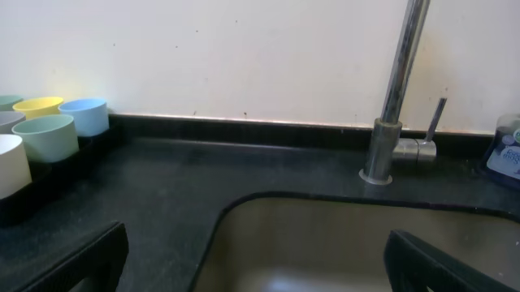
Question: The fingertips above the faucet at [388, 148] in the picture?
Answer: no

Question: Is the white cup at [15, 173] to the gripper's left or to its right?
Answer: left

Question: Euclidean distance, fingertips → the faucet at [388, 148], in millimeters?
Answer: 334 millimeters

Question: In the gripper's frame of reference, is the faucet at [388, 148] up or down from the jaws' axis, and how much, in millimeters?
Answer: down by 105 millimeters

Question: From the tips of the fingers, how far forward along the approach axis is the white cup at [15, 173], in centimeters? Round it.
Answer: 20 centimeters

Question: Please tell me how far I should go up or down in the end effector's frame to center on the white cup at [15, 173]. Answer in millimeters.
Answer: down by 109 millimeters

